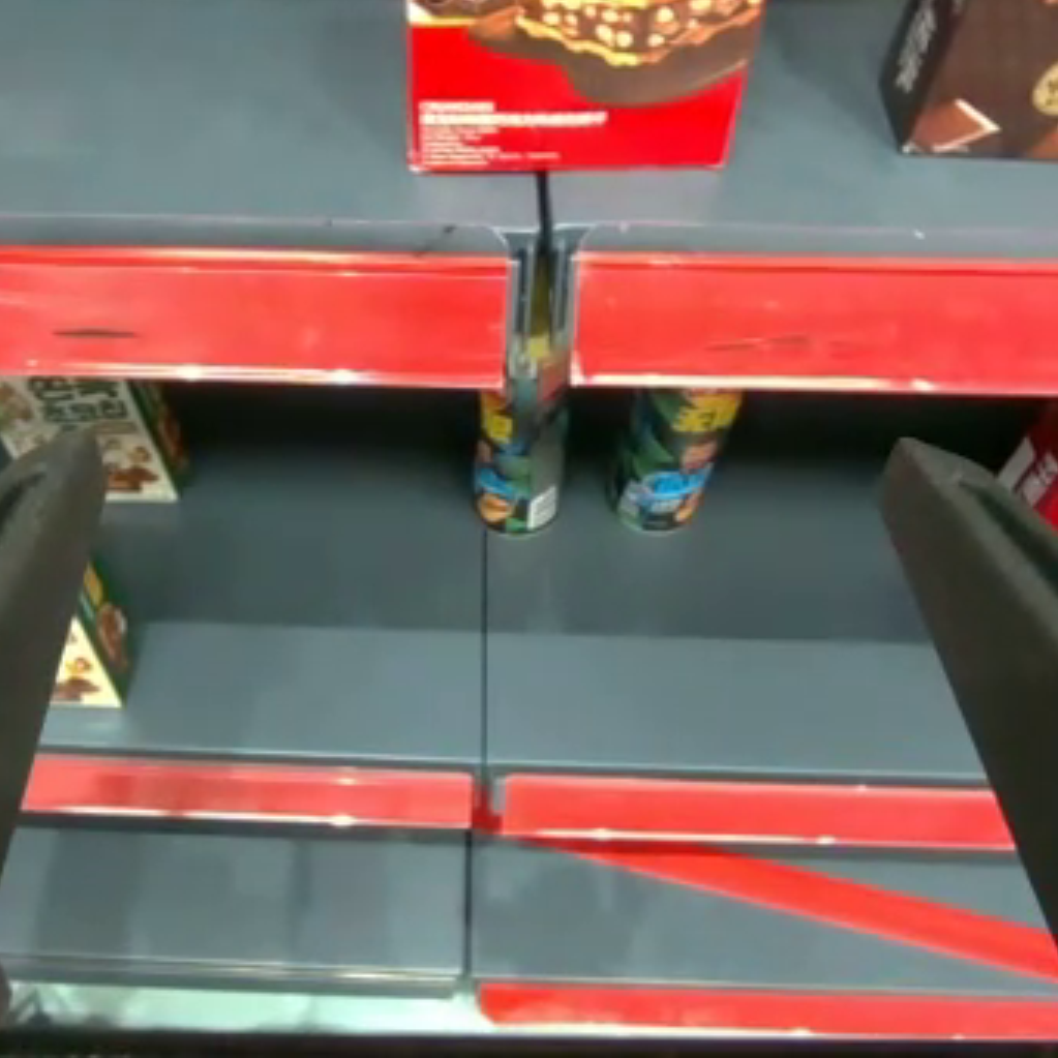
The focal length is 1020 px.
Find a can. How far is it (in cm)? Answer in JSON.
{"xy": [684, 420], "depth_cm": 66.5}
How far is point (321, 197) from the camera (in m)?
0.32
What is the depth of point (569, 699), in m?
0.68
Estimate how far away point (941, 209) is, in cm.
31.5
